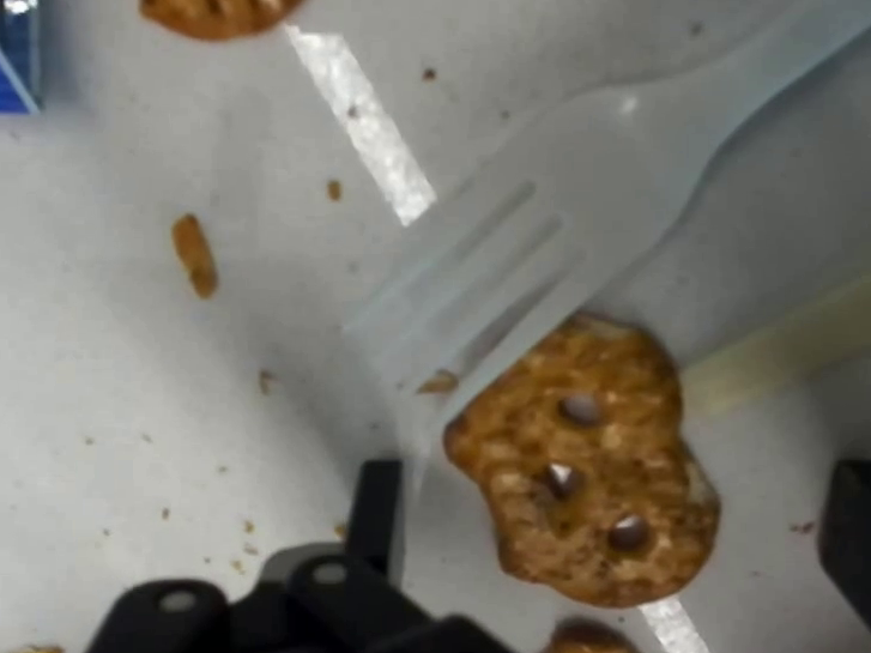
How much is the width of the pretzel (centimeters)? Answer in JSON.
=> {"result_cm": 3.7}
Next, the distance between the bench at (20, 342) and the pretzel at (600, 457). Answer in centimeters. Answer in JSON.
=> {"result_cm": 10.5}
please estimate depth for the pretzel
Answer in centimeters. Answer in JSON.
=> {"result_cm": 15.6}
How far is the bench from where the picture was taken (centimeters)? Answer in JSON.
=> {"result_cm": 15.6}
